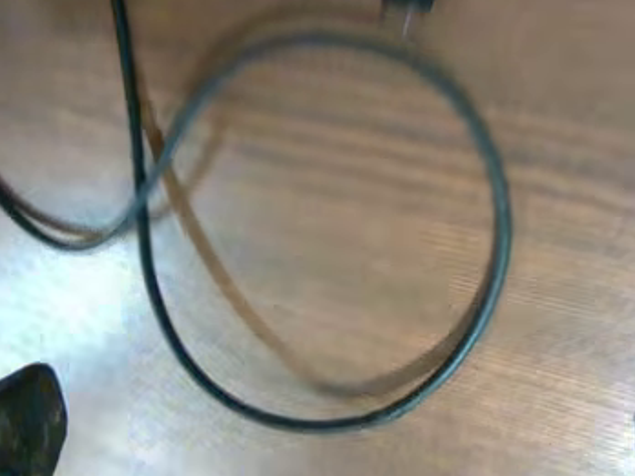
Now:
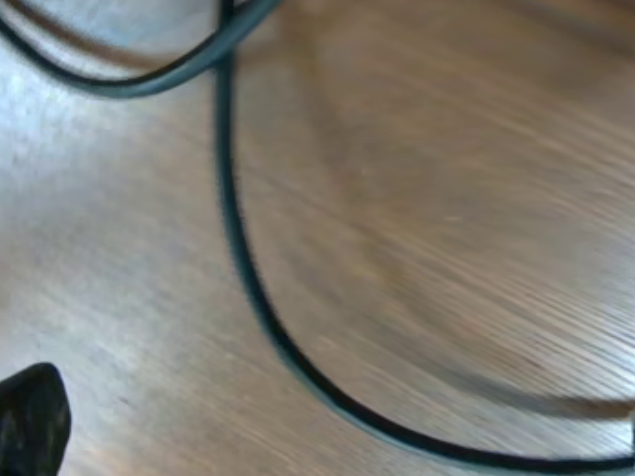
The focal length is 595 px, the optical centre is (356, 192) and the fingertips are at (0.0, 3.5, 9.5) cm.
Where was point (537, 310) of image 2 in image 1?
[340, 324]
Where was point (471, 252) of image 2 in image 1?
[295, 296]
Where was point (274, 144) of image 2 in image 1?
[177, 260]
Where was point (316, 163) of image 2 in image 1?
[199, 263]
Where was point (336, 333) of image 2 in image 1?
[237, 372]
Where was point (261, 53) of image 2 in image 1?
[163, 211]
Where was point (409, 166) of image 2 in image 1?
[250, 253]
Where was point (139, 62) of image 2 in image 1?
[102, 230]
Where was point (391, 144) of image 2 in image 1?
[237, 243]
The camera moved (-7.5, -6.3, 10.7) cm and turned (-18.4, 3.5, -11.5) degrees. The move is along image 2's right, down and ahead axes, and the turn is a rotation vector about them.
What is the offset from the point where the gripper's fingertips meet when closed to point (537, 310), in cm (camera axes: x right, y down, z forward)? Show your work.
Match in image 1: (340, 324)
Lens distortion: small
With the camera's turn undone = (340, 324) rotated by (18.4, -3.5, 11.5) degrees = (297, 123)
Shift in x = 297 − 537 = -240 px
Pixels from centre = 297 − 356 = -59 px
Depth = (focal length × move right − pixels from centre × move ahead) ÷ shift = (595 × (-7.5) − (-59) × 10.7) ÷ (-240) = (-4462.5 − (-631.3)) ÷ (-240) = -3831.2 ÷ (-240) = 16.0 cm
Right of the camera = (x − centre x) × depth ÷ focal length = (537 − 356) × 16.0 ÷ 595 = 4.9 cm
Down from the camera = (y − centre y) × depth ÷ focal length = (310 − 192) × 16.0 ÷ 595 = 3.2 cm
Offset = (right, down, depth) − fingertips = (4.9, 3.2, 16.0) − (0.0, 3.5, 9.5) = (4.9, -0.3, 6.5) cm
Would closing now pinch that exact spot? no
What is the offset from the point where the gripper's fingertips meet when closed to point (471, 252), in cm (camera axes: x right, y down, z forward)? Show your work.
Match in image 1: (295, 296)
Lens distortion: small
With the camera's turn undone = (295, 296) rotated by (18.4, -3.5, 11.5) degrees = (258, 86)
Shift in x = 258 − 471 = -213 px
Pixels from centre = 258 − 356 = -98 px
Depth = (focal length × move right − pixels from centre × move ahead) ÷ shift = (595 × (-7.5) − (-98) × 10.7) ÷ (-213) = (-4462.5 − (-1048.6)) ÷ (-213) = -3413.9 ÷ (-213) = 16.0 cm
Right of the camera = (x − centre x) × depth ÷ focal length = (471 − 356) × 16.0 ÷ 595 = 3.1 cm
Down from the camera = (y − centre y) × depth ÷ focal length = (252 − 192) × 16.0 ÷ 595 = 1.6 cm
Offset = (right, down, depth) − fingertips = (3.1, 1.6, 16.0) − (0.0, 3.5, 9.5) = (3.1, -1.9, 6.5) cm
Would closing now pinch that exact spot? no
